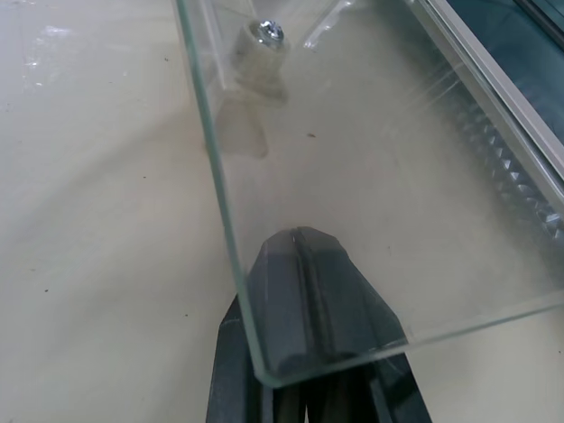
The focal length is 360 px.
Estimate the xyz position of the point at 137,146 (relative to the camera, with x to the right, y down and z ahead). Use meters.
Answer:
(-0.050, -0.023, 0.123)

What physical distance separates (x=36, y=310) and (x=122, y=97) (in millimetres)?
80

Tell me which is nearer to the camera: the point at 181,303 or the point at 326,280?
the point at 326,280

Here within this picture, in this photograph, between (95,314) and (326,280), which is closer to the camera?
(326,280)

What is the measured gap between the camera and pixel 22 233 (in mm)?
98

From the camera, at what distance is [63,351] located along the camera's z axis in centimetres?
8.7

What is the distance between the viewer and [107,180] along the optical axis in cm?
11.3

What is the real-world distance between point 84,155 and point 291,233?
0.260 feet

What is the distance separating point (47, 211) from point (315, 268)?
3.31 inches

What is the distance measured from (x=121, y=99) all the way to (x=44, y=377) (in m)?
0.10

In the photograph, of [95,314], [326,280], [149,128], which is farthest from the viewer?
[149,128]

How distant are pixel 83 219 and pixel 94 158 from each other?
23 millimetres

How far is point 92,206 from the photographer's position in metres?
0.11

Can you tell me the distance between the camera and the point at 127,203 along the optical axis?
111 mm

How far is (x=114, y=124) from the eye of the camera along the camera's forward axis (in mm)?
125

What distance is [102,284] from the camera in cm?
9.7

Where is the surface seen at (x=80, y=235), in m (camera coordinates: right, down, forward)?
(-0.058, 0.007, 0.102)

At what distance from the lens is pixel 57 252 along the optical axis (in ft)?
0.32

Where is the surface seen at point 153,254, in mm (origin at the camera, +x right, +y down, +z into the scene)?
(-38, 13, 105)

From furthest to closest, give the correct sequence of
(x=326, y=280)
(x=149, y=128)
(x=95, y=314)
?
1. (x=149, y=128)
2. (x=95, y=314)
3. (x=326, y=280)

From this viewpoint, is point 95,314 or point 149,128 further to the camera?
point 149,128

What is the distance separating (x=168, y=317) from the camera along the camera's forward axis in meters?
0.10
